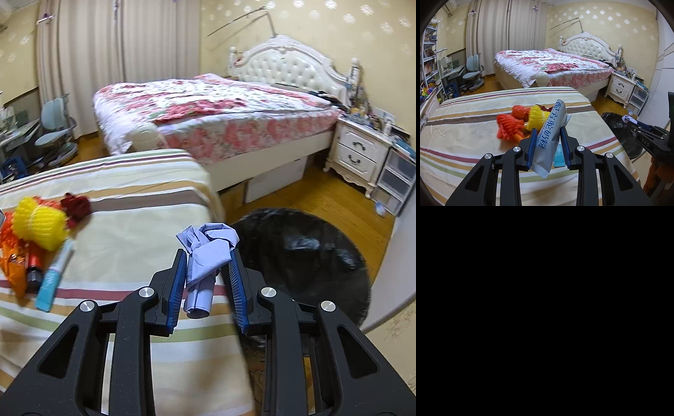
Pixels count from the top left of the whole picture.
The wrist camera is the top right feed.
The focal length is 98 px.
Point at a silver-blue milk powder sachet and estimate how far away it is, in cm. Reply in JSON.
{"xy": [552, 136], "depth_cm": 10.5}
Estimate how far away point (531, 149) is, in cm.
8.1
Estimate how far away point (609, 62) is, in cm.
155.6
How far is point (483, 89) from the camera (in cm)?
172.1
